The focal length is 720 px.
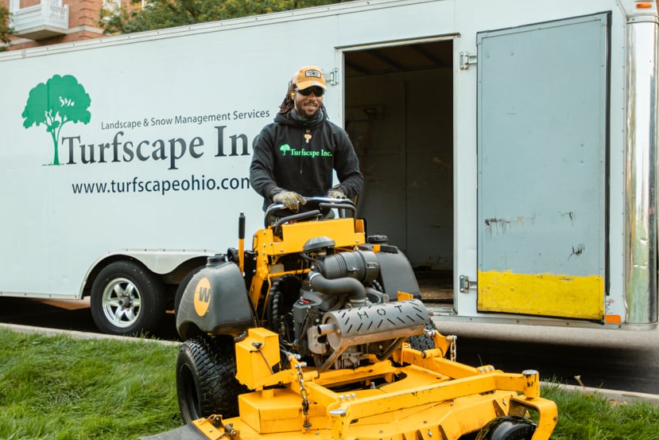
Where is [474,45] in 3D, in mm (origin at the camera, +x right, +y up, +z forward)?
(1155, 1396, 5902)

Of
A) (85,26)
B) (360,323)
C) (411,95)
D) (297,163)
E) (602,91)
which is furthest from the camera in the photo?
(85,26)

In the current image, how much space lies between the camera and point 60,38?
32.0 metres

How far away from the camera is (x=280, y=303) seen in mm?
3643

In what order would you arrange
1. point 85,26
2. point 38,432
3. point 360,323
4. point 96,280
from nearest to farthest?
point 360,323 < point 38,432 < point 96,280 < point 85,26

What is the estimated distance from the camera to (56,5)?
3116 centimetres

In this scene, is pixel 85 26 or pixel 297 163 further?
pixel 85 26

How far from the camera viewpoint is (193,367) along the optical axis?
3668 millimetres

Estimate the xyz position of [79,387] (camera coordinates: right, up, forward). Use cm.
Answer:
(-164, -110, 464)

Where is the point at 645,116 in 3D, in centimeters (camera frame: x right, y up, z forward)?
(222, 73, 527)

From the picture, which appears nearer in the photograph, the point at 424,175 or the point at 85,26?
the point at 424,175

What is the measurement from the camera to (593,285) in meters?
5.36

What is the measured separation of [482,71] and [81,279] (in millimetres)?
4510

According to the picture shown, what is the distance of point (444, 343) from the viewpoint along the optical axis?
3818 mm

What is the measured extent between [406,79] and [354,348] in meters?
7.23

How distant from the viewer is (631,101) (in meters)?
5.27

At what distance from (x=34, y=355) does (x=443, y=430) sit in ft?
12.0

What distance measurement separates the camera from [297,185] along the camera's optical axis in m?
4.38

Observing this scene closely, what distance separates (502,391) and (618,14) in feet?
10.8

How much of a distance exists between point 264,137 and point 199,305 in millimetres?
1163

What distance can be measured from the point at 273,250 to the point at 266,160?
0.86 metres

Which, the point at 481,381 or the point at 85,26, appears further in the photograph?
the point at 85,26

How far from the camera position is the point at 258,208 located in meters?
6.66
